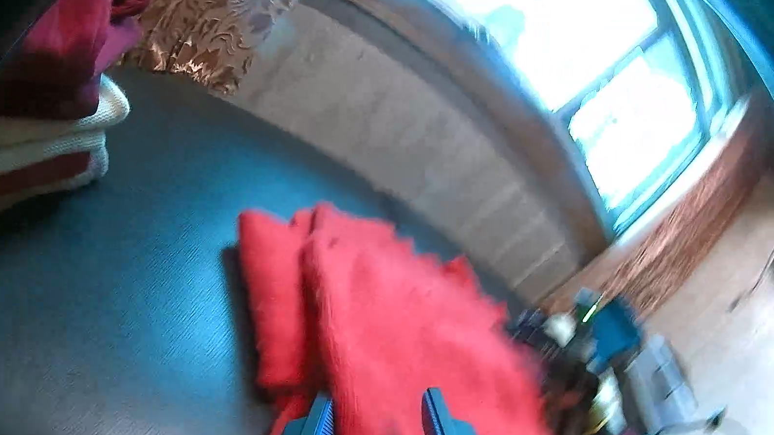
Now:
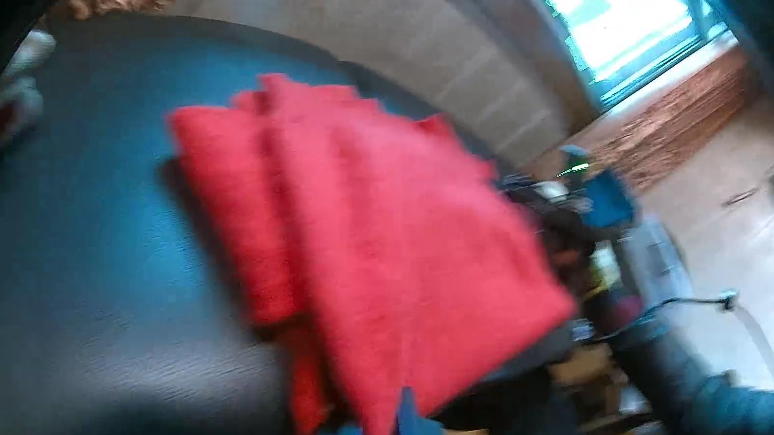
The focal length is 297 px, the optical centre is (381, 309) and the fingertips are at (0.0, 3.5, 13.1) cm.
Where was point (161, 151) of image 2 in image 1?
[220, 238]
